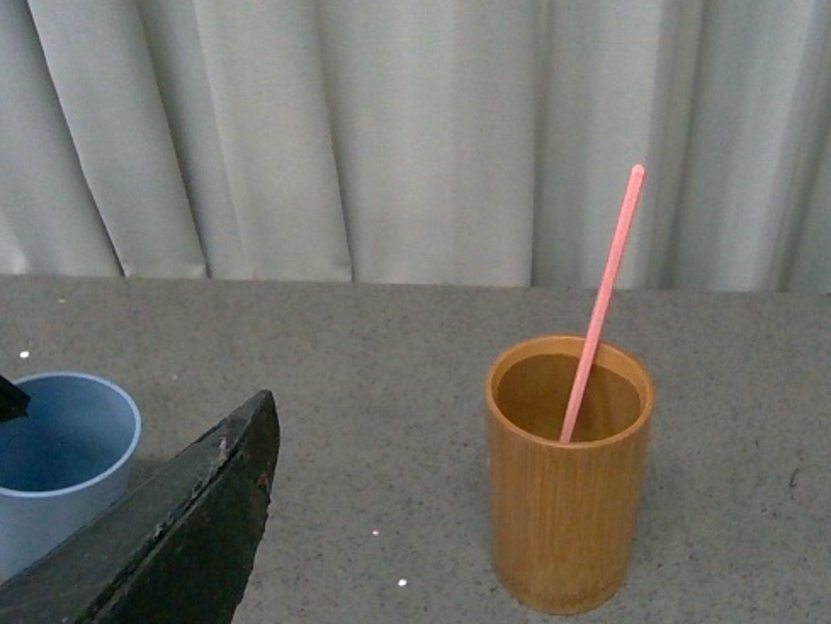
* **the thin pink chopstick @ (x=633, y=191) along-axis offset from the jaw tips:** 24.0 cm
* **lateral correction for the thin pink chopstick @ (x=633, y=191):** right
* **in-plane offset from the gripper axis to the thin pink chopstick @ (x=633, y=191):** 6.4 cm to the right and 7.4 cm down
